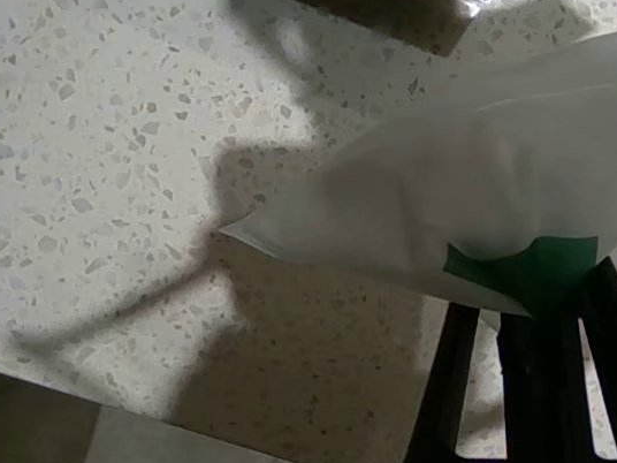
In this photo, does the point at (12, 332) lie less than 0.64 m from the point the shot was taken from? (Y/N)
Y
In this photo, does the point at (162, 326) lie less than 0.4 m from the point the shot was taken from? (Y/N)
Y
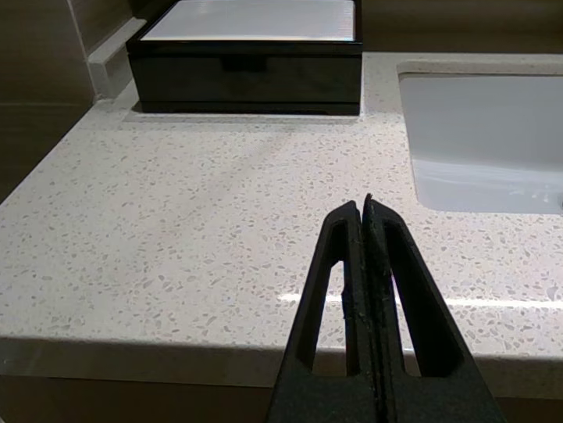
In this photo, does the point at (104, 252) lie less than 0.2 m from the point the shot was taken from? (Y/N)
N
In this photo, does the point at (24, 71) lie less than 0.2 m from the point the shot was taken from? (Y/N)
N
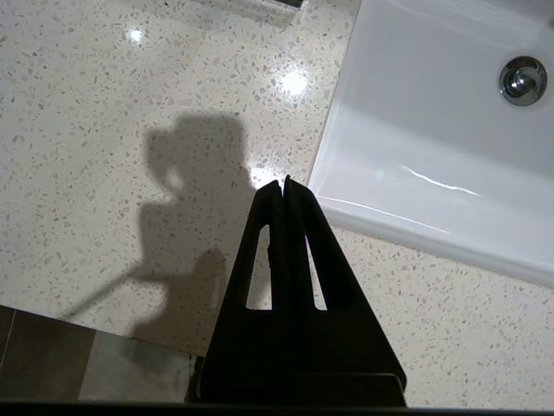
In this photo, does the point at (187, 147) lie less than 0.4 m from the point the shot was taken from? (Y/N)
Y
In this photo, does the point at (191, 277) lie less than 0.64 m from the point the shot was taken from? (Y/N)
Y
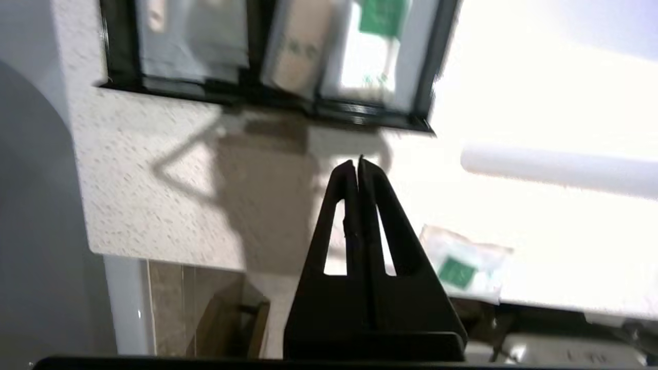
In this photo, does the point at (259, 329) lie less than 0.64 m from the point the shot was taken from? (Y/N)
N
In this photo, does the point at (642, 229) lie less than 0.2 m from the point the shot was taken from? (Y/N)
N
